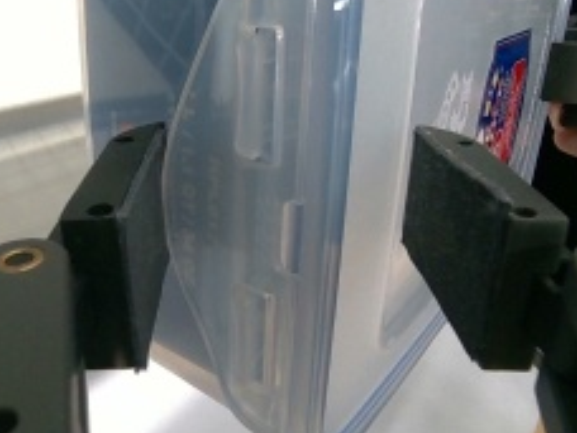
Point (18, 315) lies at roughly 6.4 cm from the camera.
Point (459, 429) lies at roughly 45.6 cm from the camera.
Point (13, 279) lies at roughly 7.0 cm from the camera.
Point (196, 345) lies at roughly 15.3 cm from the camera.
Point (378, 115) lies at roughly 12.9 cm from the camera.
